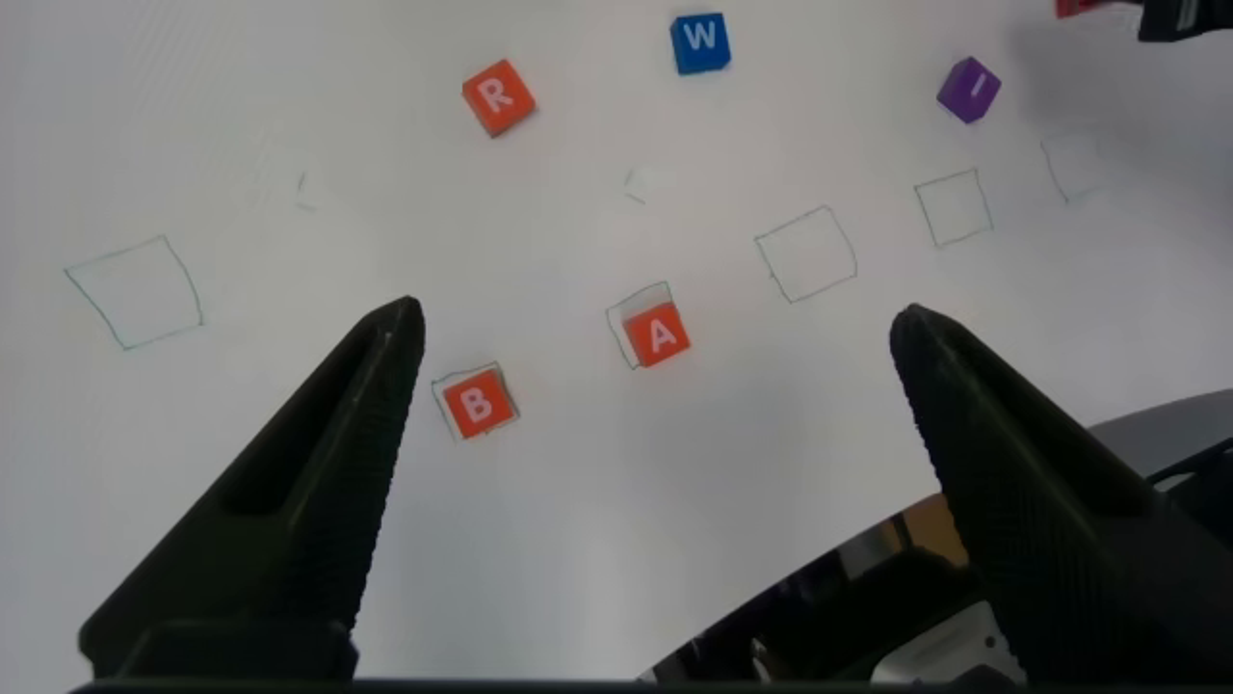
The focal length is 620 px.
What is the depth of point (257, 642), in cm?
6.3
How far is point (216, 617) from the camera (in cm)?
6.4
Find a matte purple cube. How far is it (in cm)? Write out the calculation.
Pixel: (970, 89)
Endpoints: (955, 112), (984, 67)
Apparent span = √((984 − 955)² + (112 − 67)²) = 54 px
True span ≈ 3.4 cm
Depth = focal length × true span / apparent span = 620 × 3.4 / 54 = 39.0 cm
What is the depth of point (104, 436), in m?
0.320
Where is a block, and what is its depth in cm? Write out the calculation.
Pixel: (498, 97)
Endpoints: (482, 73), (515, 123)
Apparent span = √((515 − 482)² + (123 − 73)²) = 60 px
True span ≈ 3.2 cm
Depth = focal length × true span / apparent span = 620 × 3.2 / 60 = 33.1 cm
